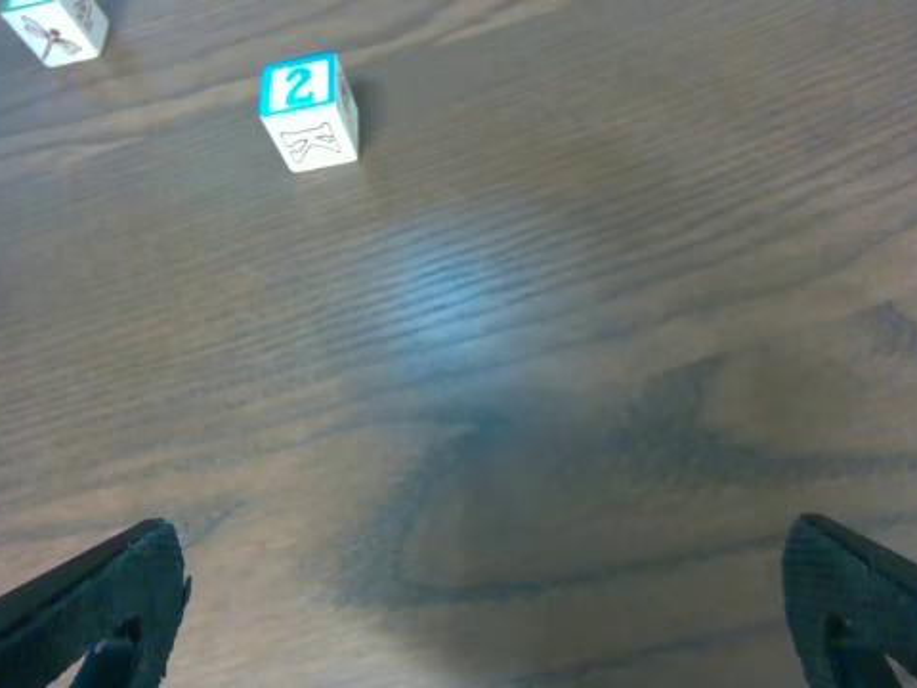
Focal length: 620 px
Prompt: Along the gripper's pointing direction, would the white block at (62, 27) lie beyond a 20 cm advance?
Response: yes

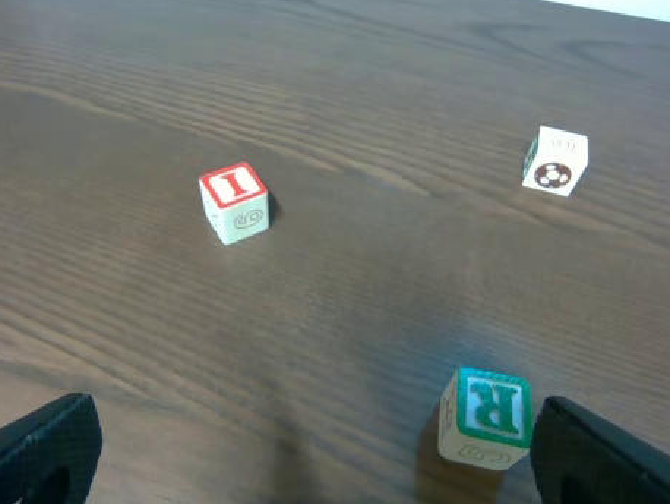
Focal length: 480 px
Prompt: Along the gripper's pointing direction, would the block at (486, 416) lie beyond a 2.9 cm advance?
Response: yes

